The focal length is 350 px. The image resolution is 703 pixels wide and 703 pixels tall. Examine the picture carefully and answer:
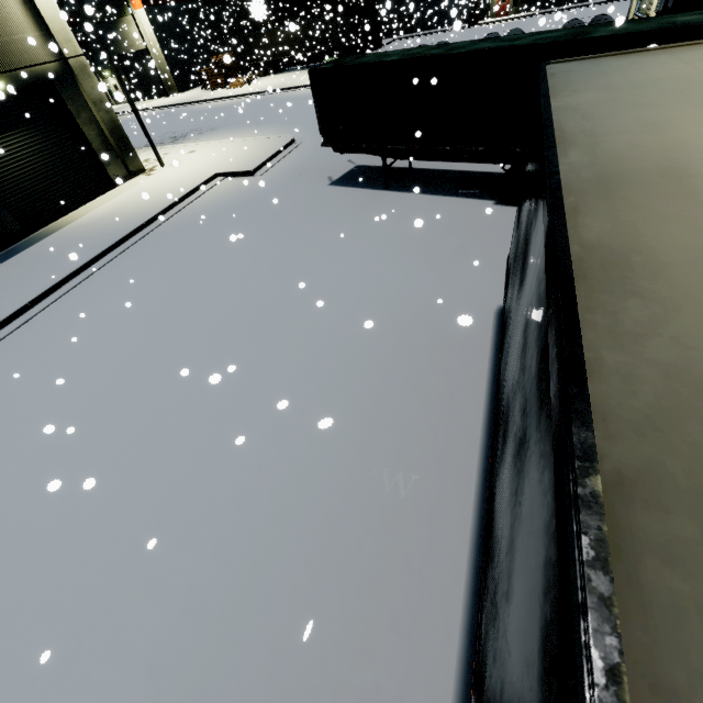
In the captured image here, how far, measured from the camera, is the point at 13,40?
44.4 feet

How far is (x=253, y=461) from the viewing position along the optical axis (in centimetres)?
574

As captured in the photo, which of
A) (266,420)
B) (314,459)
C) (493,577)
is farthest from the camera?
(266,420)

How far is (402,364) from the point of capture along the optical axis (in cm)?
671

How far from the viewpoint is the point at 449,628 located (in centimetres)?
388

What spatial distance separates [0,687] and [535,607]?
6.42 meters

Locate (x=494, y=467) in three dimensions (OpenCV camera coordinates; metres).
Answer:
(1.45, 1.17, 3.55)

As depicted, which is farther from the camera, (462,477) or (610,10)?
(610,10)

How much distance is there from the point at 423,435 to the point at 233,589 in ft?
11.0

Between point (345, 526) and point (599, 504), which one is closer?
point (599, 504)

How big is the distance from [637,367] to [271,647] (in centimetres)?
476

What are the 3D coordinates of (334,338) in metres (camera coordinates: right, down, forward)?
(-0.36, -0.27, 7.52)

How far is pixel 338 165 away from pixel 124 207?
9.50m

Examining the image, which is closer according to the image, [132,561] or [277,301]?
[132,561]

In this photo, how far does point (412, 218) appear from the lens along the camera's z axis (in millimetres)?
10852

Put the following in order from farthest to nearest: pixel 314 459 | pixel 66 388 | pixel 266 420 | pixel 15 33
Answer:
pixel 15 33 > pixel 66 388 > pixel 266 420 > pixel 314 459

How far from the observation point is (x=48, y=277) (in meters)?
11.4

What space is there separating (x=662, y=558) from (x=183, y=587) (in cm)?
546

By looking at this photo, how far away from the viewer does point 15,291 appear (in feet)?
36.4

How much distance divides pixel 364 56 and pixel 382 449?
41.7ft

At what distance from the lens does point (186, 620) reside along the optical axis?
4.34 meters

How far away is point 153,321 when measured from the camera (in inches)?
360

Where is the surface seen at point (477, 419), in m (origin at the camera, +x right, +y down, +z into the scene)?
(2.01, 1.08, 5.63)
